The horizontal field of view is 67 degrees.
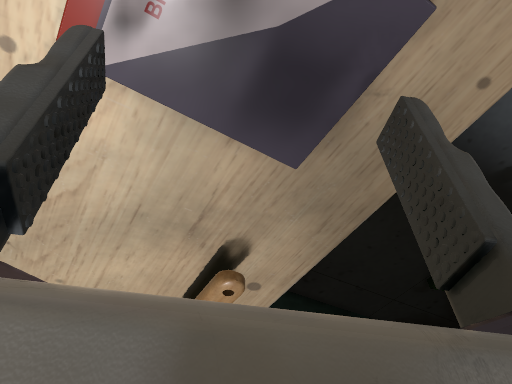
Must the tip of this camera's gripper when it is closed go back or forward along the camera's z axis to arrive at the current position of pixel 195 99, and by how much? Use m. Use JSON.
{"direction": "forward", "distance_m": 0.044}

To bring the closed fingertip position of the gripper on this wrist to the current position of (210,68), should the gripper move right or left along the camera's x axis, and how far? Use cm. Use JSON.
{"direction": "left", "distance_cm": 2.0}

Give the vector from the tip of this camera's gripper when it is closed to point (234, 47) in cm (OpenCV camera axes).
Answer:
(-0.9, -2.7, 2.7)

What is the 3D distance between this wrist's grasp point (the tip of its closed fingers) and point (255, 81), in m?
0.041

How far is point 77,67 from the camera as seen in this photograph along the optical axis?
0.106 m

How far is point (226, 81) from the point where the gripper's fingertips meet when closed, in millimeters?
43

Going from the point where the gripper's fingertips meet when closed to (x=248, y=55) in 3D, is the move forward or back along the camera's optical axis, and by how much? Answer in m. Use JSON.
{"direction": "forward", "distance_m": 0.030}

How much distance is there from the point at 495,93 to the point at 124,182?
0.232 metres

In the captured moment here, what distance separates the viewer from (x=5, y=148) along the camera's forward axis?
7.8 cm

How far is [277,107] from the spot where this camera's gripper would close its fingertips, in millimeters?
49

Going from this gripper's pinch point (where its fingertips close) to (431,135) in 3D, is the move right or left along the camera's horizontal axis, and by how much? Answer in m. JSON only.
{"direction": "right", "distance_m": 0.057}

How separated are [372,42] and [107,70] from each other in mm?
118

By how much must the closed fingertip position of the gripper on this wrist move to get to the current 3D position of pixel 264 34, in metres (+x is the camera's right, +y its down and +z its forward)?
(0.004, -0.031, 0.024)

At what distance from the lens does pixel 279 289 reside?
1.139 feet

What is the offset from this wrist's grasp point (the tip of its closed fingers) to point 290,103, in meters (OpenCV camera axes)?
(0.017, -0.006, 0.046)

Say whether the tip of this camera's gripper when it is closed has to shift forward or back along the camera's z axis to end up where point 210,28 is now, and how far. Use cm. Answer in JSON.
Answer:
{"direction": "forward", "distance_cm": 2.2}

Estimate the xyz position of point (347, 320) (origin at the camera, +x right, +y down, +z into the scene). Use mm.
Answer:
(13, 18, 53)

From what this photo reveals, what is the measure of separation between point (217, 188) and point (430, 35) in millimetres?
154

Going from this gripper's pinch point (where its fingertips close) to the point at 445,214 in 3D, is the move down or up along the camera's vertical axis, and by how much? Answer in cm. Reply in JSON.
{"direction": "down", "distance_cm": 4.2}

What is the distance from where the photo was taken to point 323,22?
0.532ft
